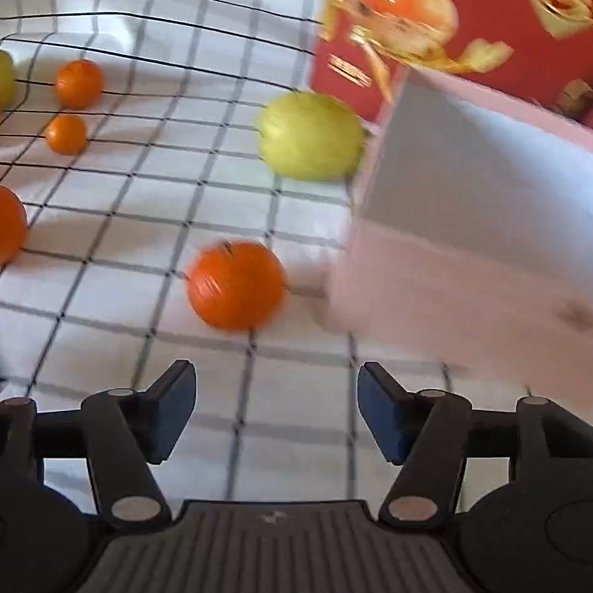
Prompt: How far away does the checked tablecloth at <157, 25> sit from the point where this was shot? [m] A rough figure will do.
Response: 0.36 m or so.

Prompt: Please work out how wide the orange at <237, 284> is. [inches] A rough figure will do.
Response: 2 in wide.

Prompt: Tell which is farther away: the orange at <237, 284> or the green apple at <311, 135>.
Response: I'd go with the green apple.

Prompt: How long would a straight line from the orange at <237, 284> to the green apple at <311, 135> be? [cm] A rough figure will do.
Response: They're about 12 cm apart.

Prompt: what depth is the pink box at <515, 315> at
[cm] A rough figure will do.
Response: Depth: 18 cm.

